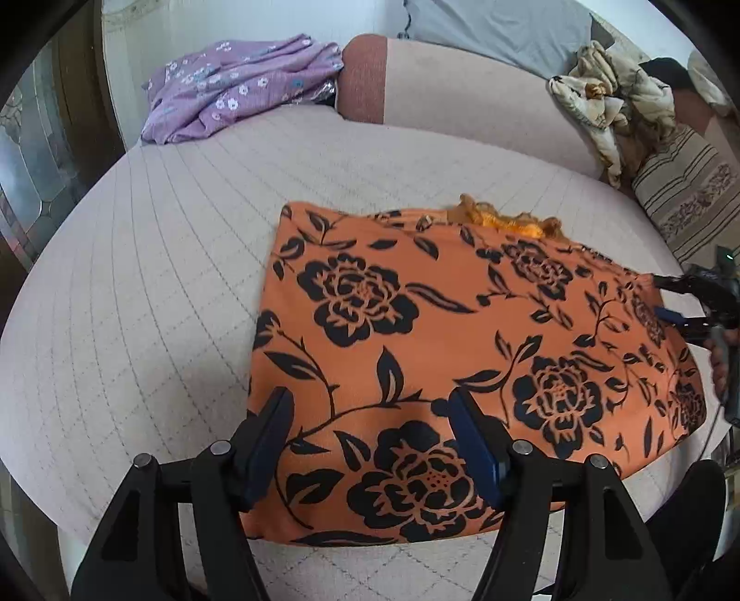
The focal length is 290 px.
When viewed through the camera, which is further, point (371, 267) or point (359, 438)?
point (371, 267)

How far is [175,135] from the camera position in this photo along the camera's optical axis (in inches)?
14.50

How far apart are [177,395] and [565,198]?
1.948 feet

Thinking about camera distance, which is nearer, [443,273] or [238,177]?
[443,273]

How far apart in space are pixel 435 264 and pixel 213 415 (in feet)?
0.617

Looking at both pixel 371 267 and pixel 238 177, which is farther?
pixel 238 177

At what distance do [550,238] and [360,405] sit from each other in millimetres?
287

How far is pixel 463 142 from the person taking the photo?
470 millimetres

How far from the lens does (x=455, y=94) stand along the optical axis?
17.27 inches

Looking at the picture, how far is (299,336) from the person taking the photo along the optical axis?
0.159m

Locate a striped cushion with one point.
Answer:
(685,199)

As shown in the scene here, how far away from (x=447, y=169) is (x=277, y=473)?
0.419 meters

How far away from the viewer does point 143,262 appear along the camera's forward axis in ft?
0.702

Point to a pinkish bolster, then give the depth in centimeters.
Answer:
(463, 88), 42.9 centimeters

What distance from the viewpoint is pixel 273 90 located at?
16.12 inches

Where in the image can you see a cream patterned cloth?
(611, 102)

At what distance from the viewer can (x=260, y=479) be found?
73 mm

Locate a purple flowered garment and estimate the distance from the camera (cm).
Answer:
(241, 88), 37.7 cm

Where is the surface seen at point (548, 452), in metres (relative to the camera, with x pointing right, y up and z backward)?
(0.104, -0.080, -0.127)

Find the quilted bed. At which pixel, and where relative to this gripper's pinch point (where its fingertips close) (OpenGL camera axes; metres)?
(139, 278), offset (-0.218, 0.070, -0.073)

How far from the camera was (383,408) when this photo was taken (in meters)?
0.145

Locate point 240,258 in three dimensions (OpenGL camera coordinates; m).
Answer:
(-0.111, 0.049, -0.226)
